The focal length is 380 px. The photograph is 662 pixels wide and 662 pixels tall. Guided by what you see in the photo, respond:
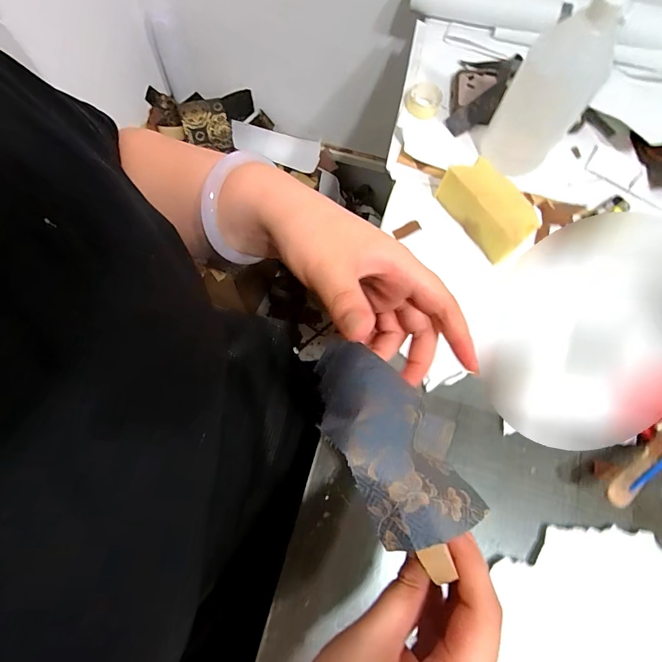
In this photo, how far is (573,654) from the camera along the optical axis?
310mm

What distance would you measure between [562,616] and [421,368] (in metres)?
0.262

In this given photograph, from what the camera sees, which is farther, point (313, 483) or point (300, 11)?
point (300, 11)

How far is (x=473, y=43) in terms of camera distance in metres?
0.513

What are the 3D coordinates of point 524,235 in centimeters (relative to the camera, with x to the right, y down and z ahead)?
(20.1, -9.9, 39.2)

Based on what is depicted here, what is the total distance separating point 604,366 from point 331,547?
1.067 ft

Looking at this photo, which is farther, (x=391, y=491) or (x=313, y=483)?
(x=313, y=483)

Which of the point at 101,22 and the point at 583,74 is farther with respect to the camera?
the point at 101,22

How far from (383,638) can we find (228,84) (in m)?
0.881

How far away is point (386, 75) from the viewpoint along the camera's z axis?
2.299 ft

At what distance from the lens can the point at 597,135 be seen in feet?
1.554

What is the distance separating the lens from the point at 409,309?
25.7 centimetres

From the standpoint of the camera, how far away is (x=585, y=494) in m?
0.350

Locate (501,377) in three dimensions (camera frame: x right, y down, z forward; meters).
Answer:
(0.168, 0.046, 0.371)

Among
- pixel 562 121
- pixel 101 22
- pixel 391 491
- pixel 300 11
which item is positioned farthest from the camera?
pixel 101 22

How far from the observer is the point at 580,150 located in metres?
0.467

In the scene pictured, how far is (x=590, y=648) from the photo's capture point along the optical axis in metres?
0.312

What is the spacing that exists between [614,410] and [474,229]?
9.10 inches

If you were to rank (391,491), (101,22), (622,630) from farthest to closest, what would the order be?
1. (101,22)
2. (622,630)
3. (391,491)

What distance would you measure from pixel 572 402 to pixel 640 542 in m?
0.129

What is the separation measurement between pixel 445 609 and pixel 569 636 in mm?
176

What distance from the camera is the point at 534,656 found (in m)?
0.311

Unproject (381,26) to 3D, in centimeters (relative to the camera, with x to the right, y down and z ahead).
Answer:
(8.0, -48.6, 60.1)
